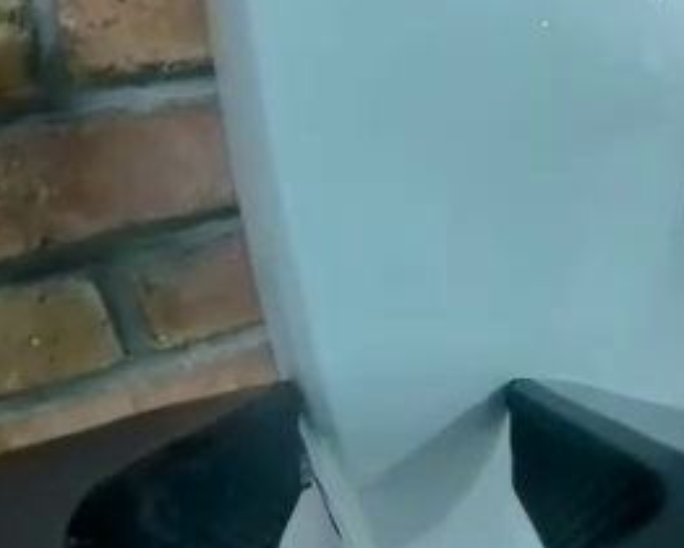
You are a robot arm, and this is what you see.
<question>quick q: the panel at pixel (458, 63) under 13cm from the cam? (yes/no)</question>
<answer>Yes.</answer>
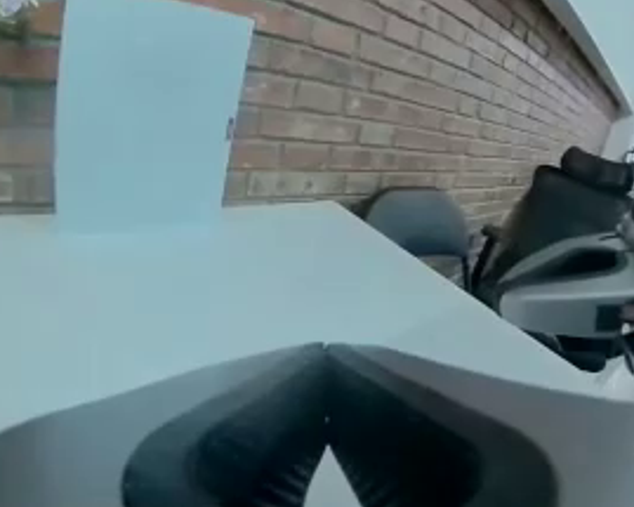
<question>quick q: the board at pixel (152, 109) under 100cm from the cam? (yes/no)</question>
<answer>Yes.</answer>
